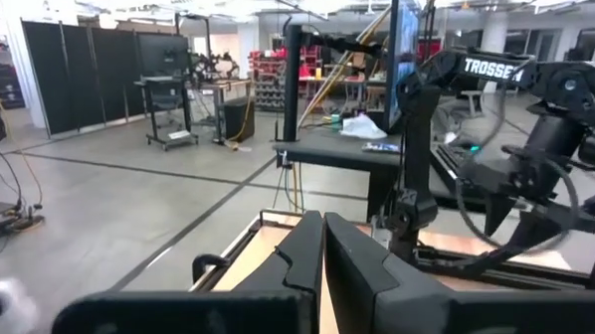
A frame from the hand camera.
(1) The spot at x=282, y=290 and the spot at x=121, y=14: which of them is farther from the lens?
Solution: The spot at x=121, y=14
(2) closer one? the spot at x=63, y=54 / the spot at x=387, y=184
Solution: The spot at x=387, y=184
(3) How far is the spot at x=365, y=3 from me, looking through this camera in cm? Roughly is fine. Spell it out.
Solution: Four hundred twenty-one centimetres
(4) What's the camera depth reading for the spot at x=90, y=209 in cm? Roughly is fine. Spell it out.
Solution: Two hundred sixty centimetres
